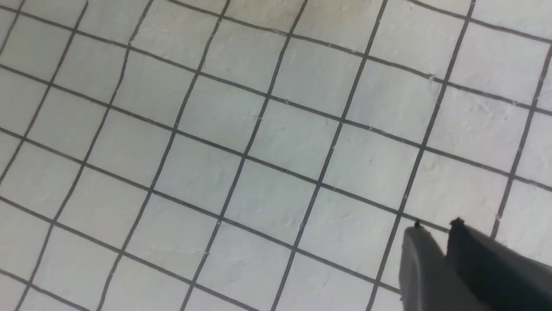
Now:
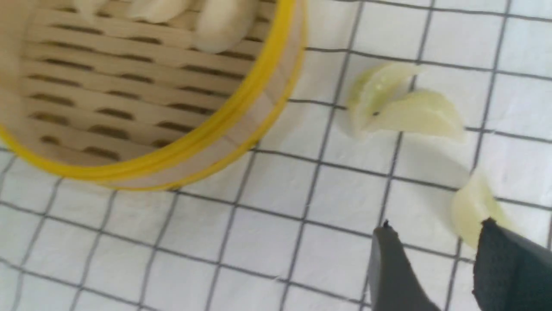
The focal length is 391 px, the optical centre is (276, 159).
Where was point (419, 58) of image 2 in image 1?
out of view
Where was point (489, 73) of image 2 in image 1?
out of view
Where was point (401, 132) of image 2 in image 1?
out of view
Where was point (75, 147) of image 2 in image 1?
out of view
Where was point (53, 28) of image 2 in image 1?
out of view
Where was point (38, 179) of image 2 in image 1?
out of view
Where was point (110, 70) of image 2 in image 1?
out of view
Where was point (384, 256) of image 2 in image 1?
on the gripper
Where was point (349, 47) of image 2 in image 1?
out of view
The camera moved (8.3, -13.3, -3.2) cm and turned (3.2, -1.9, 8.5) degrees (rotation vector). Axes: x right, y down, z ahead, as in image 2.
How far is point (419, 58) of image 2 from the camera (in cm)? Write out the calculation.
Same point in image 1: out of view, so can't triangulate
Estimated depth ≈ 27.3 cm
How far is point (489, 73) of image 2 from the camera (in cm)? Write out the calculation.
Same point in image 1: out of view, so can't triangulate
Estimated depth ≈ 26.1 cm
